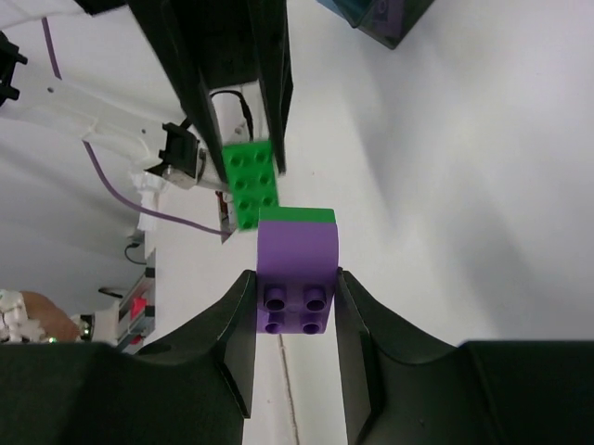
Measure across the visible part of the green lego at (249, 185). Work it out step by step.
Physical span ≈ 2.9 cm
Edge pixels: (231, 188), (275, 182)
Apparent span = √((275 - 231)² + (188 - 182)²) = 44 px
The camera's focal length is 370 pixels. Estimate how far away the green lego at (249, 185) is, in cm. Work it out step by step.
Depth = focal length × physical span / apparent span = 370 × 2.9 / 44 = 24.4 cm
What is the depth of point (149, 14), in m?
0.186
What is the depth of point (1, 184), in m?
1.119
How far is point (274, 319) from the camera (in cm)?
14.9
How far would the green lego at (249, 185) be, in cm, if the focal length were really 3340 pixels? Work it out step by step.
Depth = focal length × physical span / apparent span = 3340 × 2.9 / 44 = 220.1 cm
